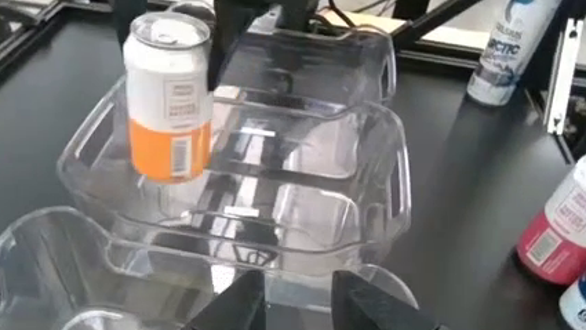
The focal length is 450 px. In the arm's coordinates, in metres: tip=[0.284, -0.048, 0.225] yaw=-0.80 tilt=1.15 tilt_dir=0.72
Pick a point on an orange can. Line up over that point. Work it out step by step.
Orange can: pixel (167, 97)
Spot straight below the gripper: below the image
Offset right in the image ~ -0.070 m
Offset up in the image ~ 0.216 m
Image right, in the arm's axes = (cos(yaw), sin(yaw)) = (cos(-0.80), sin(-0.80)) = (0.697, -0.717)
Image up, in the arm's axes = (-sin(yaw), cos(yaw)) = (0.717, 0.697)
Move = offset right * image right + offset up * image up = -0.070 * (0.697, -0.717) + 0.216 * (0.717, 0.697) = (0.106, 0.201) m
New position = tip + move = (0.284, -0.048) + (0.106, 0.201) = (0.390, 0.153) m
Length of the move = sqrt(0.106**2 + 0.201**2) = 0.227 m
Already lined up (within 0.02 m)? 0.227 >= 0.02, so no
